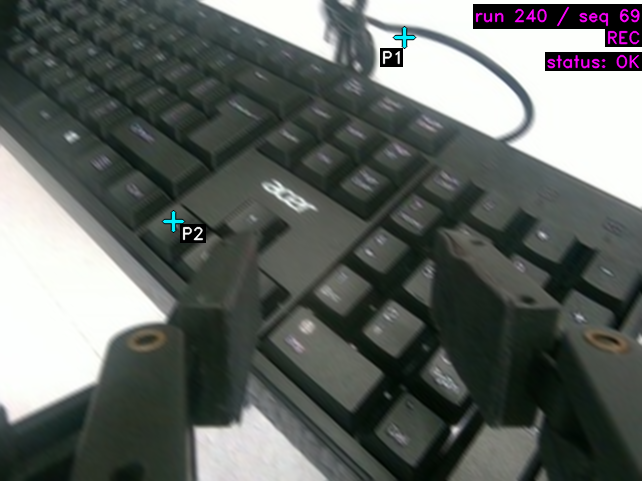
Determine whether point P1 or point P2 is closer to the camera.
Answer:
point P2
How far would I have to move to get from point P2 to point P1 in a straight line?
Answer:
approx. 183mm
